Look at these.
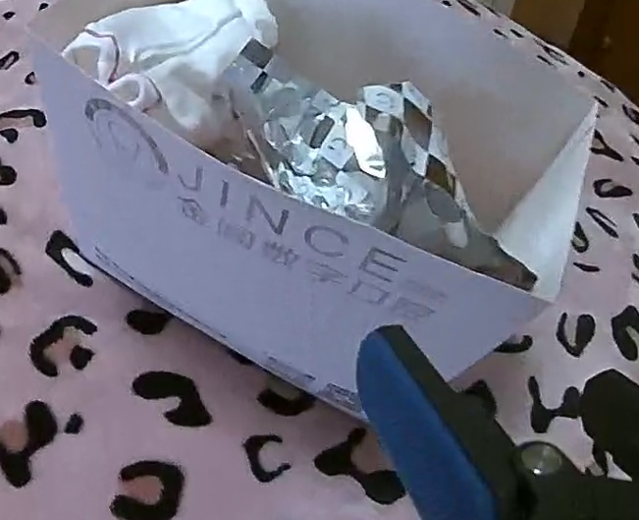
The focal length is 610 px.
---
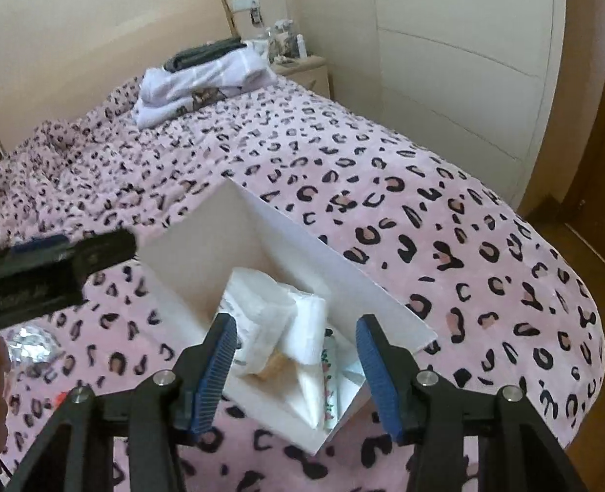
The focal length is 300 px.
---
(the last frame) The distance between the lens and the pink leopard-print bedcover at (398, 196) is 445 millimetres.
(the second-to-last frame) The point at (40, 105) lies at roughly 374 millimetres from the camera.
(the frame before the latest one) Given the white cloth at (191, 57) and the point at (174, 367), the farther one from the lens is the point at (174, 367).
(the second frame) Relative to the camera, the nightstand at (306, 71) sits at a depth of 1500 millimetres.
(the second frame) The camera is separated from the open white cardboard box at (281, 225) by 224 millimetres.
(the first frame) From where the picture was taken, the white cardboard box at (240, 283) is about 241 millimetres away.
